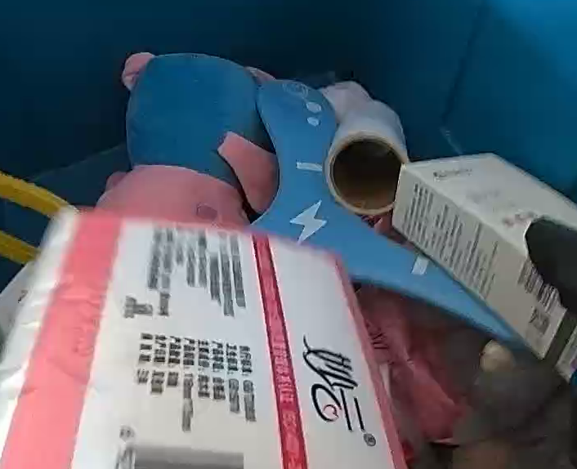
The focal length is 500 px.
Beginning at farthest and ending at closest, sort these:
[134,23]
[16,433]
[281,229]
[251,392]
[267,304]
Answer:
[134,23] > [281,229] > [267,304] > [251,392] > [16,433]

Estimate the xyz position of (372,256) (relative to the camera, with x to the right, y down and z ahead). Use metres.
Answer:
(0.039, 0.010, 0.233)

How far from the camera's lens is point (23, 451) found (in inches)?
2.75

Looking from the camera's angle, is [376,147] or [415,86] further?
[415,86]

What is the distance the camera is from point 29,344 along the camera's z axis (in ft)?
0.29

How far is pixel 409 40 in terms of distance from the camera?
31.8cm

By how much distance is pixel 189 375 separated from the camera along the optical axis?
0.309 feet

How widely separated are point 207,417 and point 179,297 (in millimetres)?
33

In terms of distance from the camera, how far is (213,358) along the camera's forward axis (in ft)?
0.33

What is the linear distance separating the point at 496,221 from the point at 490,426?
9.8 centimetres

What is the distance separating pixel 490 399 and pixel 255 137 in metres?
0.20

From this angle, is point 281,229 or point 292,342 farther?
point 281,229

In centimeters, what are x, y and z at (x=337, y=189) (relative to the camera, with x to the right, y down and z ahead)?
(2.6, -2.4, 26.3)

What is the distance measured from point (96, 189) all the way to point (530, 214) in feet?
0.96

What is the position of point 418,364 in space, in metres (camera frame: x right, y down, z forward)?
(0.067, 0.062, 0.243)

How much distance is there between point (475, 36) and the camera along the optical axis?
26.2 cm

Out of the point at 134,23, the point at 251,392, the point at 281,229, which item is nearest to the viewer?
the point at 251,392

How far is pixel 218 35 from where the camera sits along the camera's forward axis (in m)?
0.34

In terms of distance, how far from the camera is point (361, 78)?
0.39m

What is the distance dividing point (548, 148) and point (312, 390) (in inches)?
8.54

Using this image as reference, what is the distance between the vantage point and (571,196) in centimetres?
24.1

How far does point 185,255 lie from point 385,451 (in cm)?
6.7
